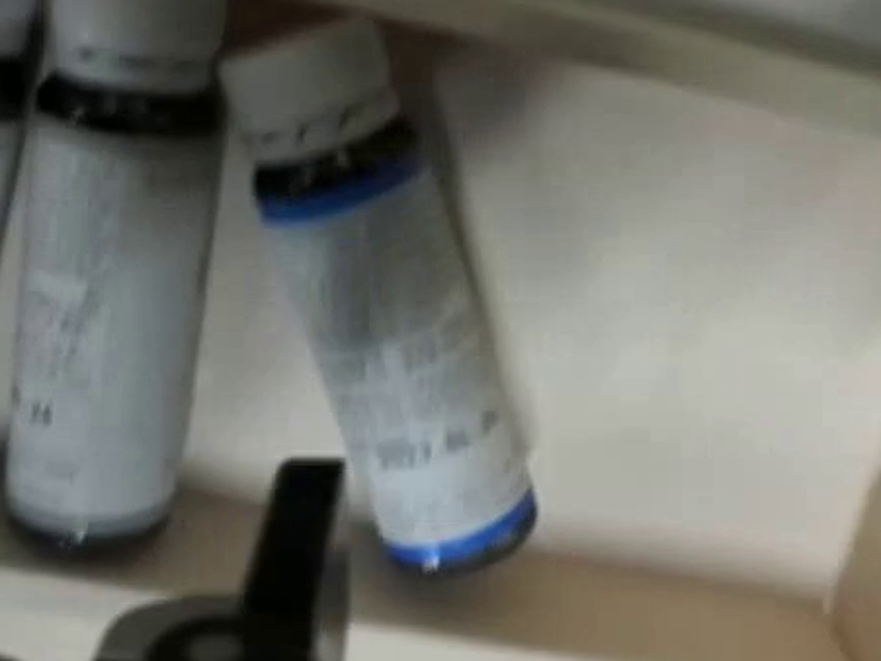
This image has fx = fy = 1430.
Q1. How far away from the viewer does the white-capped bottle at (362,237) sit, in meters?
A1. Approx. 0.187 m.

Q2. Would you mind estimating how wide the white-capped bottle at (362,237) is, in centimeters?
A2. Approx. 2.3 cm.

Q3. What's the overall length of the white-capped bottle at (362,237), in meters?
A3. Approx. 0.079 m.

